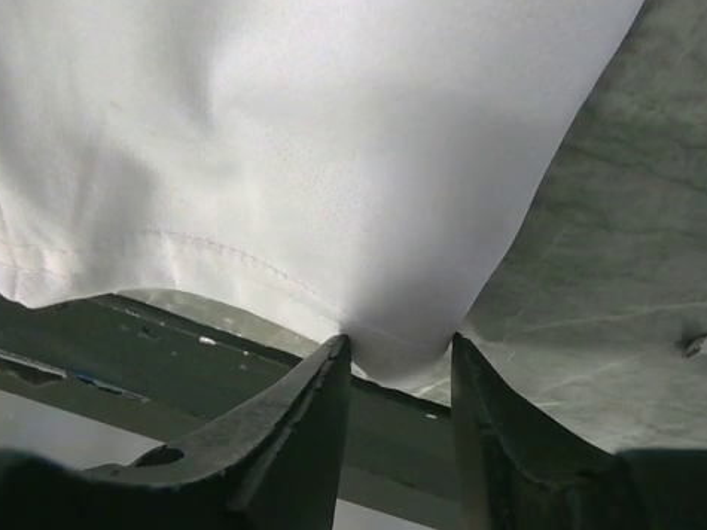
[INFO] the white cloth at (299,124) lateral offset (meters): 0.017 left
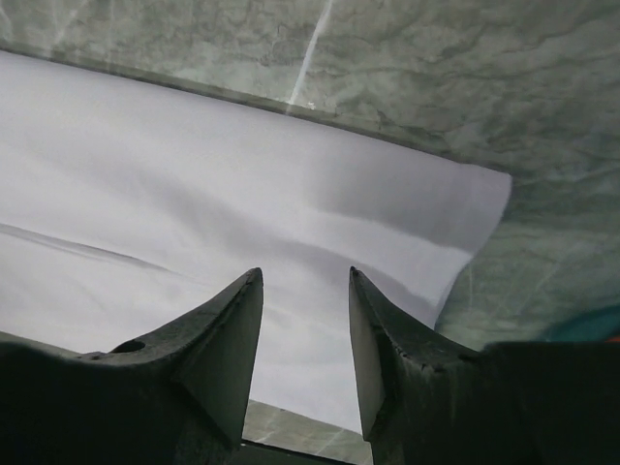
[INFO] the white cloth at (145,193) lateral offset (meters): 0.086 left
